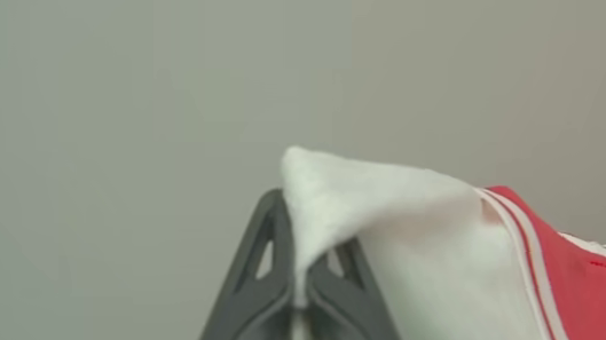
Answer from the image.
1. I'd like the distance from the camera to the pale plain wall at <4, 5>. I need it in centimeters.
The depth is 30.9 centimeters.
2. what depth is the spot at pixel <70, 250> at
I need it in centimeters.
Roughly 29.7 centimeters.
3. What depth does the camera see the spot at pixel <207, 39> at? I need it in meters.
0.327 meters, roughly.
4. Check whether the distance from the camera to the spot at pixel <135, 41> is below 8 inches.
no
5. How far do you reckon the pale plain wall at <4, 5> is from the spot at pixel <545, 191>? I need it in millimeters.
Somewhere around 320 millimeters.
